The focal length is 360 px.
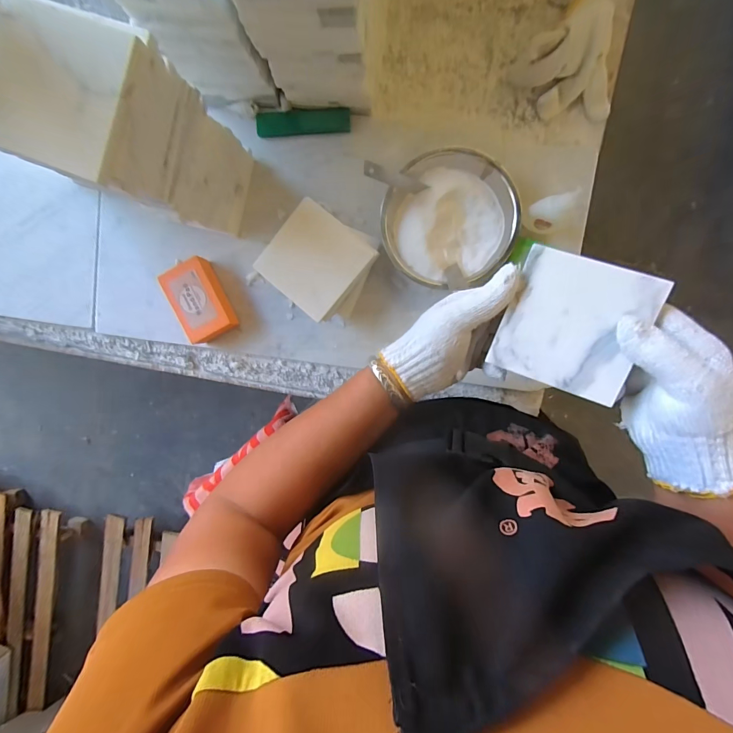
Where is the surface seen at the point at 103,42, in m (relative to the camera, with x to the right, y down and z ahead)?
(-0.175, -0.215, 0.239)

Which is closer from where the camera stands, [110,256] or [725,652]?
[725,652]

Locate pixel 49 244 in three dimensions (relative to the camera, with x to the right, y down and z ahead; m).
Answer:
(-0.420, -0.161, 0.477)

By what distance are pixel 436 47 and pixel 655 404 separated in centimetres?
45.5

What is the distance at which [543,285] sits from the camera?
283mm

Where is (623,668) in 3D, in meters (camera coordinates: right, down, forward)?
(0.109, 0.128, 0.153)

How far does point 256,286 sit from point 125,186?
19.6 centimetres

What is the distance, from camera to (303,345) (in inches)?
18.31

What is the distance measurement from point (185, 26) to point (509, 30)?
0.352 metres

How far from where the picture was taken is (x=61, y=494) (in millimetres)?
1384

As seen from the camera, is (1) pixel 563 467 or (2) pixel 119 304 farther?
(2) pixel 119 304

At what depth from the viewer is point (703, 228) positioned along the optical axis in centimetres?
117.8

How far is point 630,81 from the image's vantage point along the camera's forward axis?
1.198 meters

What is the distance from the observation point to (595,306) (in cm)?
27.3

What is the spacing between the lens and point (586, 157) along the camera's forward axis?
419mm

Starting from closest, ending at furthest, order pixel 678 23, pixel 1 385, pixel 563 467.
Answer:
pixel 563 467 < pixel 678 23 < pixel 1 385

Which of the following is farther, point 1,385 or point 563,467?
point 1,385

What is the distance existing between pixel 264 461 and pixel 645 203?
1.509 m

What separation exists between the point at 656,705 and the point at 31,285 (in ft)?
2.332

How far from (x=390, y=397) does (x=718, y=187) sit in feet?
4.825

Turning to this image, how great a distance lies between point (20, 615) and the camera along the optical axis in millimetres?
1288

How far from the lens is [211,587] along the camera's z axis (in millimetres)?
215

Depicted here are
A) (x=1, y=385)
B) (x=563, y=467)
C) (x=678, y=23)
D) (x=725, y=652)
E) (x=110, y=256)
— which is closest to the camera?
(x=725, y=652)
